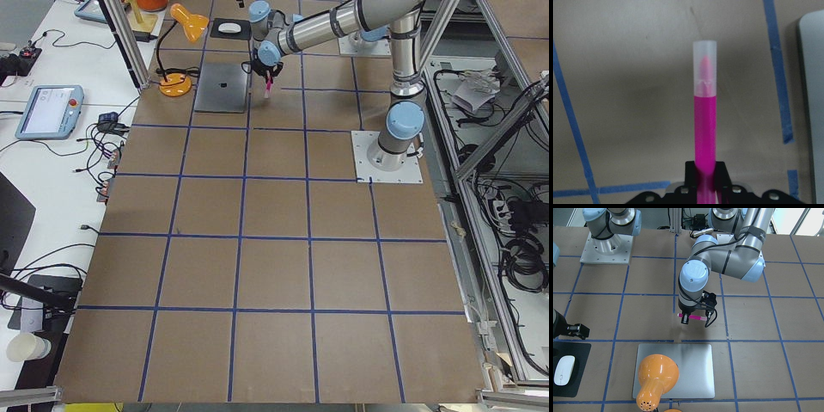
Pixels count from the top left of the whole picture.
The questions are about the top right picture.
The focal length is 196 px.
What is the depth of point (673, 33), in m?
0.207
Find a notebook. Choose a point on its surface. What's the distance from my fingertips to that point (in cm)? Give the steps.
Where the fingertips would meet: at (704, 173), depth ≈ 16.0 cm
Notebook: at (813, 85), depth ≈ 19.1 cm
Ahead = object depth - fingertip depth = 19.1 - 16.0 = 3.1 cm
Right of the fingertips ≈ 10.8 cm
Down from the fingertips ≈ -7.5 cm
Total distance = √(ahead² + right² + down²) = √(3.1² + 10.8² + (-7.5)²) = 13.5 cm
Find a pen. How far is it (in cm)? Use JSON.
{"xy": [705, 127], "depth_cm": 13.6}
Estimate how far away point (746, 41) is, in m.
0.199
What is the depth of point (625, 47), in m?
0.215
